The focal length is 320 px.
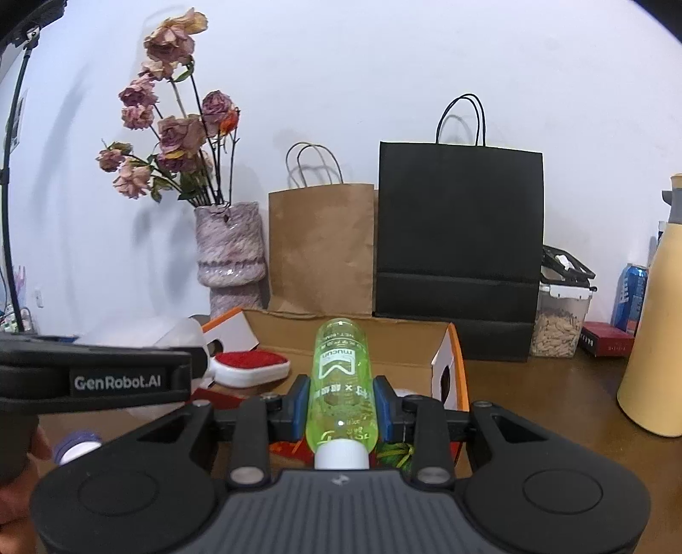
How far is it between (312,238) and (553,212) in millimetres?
450

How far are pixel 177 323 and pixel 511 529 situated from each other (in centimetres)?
18.2

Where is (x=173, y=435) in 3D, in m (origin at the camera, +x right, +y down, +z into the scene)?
(-0.047, 0.036, 0.074)

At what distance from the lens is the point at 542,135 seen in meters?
0.43

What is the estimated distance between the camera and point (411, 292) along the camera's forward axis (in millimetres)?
467

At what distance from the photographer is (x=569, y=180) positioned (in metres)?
0.44

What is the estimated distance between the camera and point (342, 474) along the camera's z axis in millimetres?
57

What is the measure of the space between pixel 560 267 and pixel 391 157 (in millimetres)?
304

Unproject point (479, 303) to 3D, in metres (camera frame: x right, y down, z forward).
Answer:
(0.204, -0.007, 0.443)

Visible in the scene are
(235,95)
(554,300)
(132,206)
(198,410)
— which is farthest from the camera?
(132,206)

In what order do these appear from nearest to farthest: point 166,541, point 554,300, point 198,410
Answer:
1. point 166,541
2. point 198,410
3. point 554,300

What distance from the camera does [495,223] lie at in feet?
1.34

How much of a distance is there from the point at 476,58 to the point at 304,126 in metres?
0.37

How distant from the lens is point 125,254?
0.74 meters

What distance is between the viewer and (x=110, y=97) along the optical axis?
60.4 centimetres

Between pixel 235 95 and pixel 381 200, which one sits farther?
pixel 235 95

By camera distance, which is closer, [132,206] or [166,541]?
[166,541]

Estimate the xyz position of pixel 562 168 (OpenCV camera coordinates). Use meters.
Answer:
(0.407, -0.259, 0.440)

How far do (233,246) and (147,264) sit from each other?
15.53 inches

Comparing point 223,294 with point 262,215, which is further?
point 262,215

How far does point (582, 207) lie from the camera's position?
0.45 m

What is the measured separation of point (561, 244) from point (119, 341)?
0.65 metres

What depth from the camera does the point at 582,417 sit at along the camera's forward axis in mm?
287
